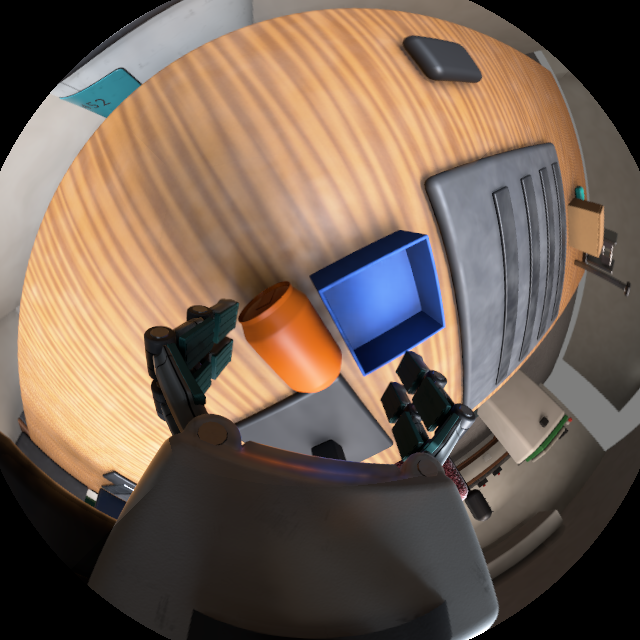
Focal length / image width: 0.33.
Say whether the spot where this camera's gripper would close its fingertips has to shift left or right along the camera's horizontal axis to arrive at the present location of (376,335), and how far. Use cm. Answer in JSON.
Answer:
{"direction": "right", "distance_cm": 6.5}

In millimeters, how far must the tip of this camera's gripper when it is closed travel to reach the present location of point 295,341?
18

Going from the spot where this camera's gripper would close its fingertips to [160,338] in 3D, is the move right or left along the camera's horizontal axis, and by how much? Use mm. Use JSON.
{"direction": "left", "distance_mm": 61}

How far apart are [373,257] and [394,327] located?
10.2 centimetres

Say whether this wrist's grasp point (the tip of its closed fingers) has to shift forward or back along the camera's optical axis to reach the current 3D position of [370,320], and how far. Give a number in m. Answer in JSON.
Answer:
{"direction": "forward", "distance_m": 0.072}

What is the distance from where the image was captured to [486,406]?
1809mm

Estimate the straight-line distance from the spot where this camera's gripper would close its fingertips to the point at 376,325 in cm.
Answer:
10.1

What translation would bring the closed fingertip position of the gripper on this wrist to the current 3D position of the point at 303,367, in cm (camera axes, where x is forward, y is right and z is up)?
(1.1, -1.0, -1.0)

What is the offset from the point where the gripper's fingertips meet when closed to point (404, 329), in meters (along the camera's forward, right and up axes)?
(0.071, 0.094, 0.016)

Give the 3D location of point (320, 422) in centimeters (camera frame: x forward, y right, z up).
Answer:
(26.4, 0.1, -13.8)

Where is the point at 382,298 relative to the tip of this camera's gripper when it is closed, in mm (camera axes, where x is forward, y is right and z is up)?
(63, 66, 48)

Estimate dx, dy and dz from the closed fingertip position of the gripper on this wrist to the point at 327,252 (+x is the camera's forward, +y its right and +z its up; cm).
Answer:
(3.6, 0.9, 8.6)

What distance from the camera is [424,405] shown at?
10.4cm

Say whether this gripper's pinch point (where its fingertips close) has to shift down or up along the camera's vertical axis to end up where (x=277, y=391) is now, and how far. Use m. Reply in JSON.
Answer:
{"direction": "down", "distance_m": 0.060}

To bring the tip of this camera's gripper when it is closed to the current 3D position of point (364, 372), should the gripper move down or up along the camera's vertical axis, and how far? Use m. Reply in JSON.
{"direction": "down", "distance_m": 0.024}

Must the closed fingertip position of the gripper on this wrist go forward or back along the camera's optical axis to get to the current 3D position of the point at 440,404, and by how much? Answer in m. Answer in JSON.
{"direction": "back", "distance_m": 0.056}

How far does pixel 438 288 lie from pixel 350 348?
9.7 centimetres

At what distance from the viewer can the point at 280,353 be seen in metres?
0.149

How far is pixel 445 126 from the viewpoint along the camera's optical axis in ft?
0.441

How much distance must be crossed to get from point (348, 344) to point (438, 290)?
3.78 inches
